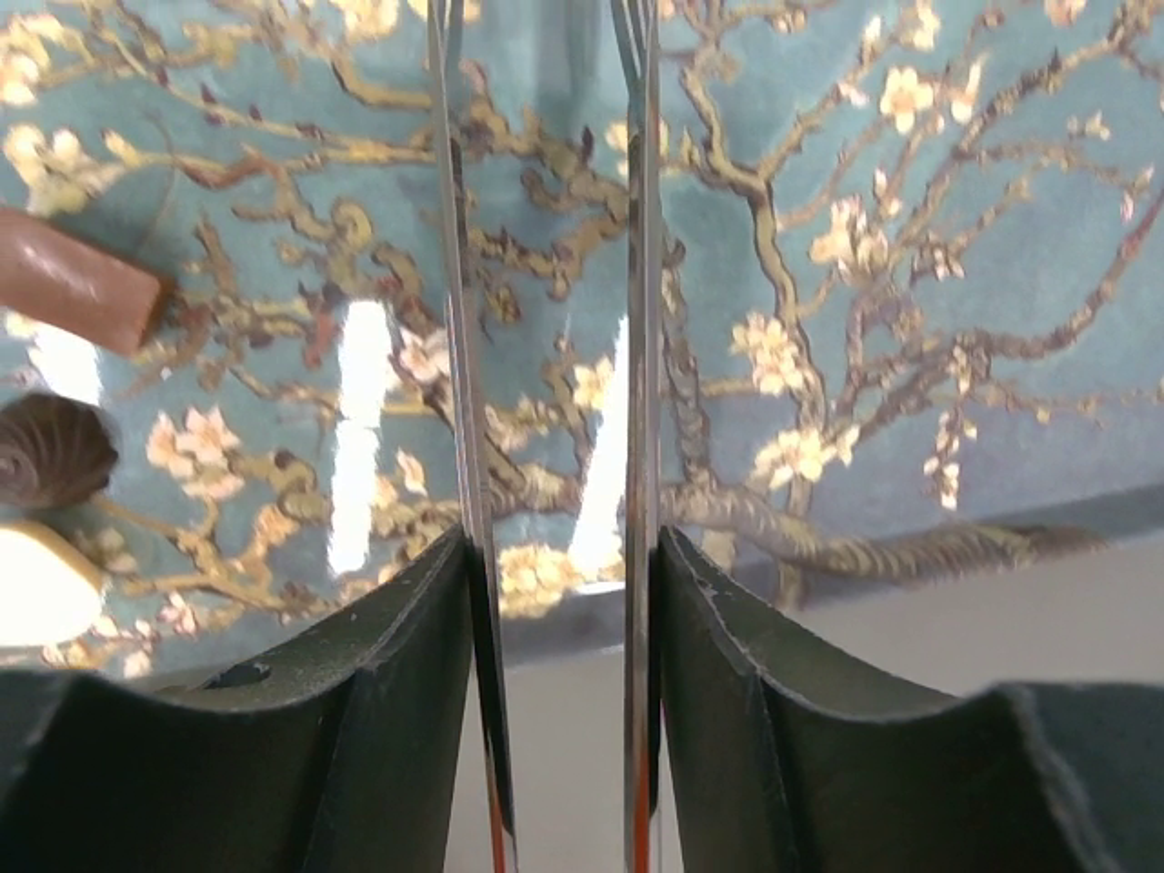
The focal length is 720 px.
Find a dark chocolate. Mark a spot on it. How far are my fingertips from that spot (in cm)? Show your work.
Where the fingertips would meet: pixel (563, 539), depth ≈ 14.9 cm
Dark chocolate: pixel (59, 455), depth ≈ 17.2 cm
Ahead = object depth - fingertip depth = 17.2 - 14.9 = 2.3 cm
Right of the fingertips ≈ -12.4 cm
Down from the fingertips ≈ -1.7 cm
Distance = √(ahead² + right² + down²) = √(2.3² + (-12.4)² + (-1.7)²) = 12.7 cm
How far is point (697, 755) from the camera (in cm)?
9.3
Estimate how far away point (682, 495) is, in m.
0.215
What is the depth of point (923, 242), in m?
0.204
